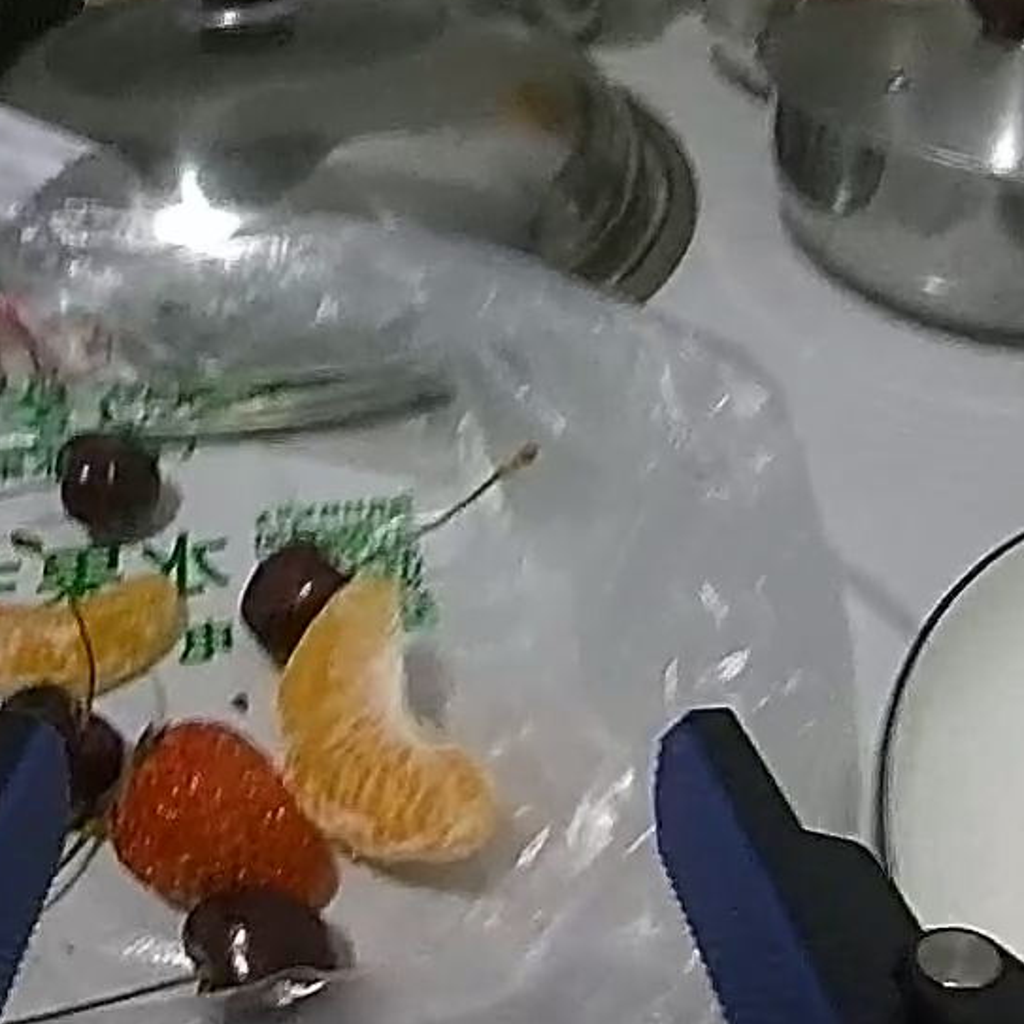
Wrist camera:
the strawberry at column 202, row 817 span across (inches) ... 1.4
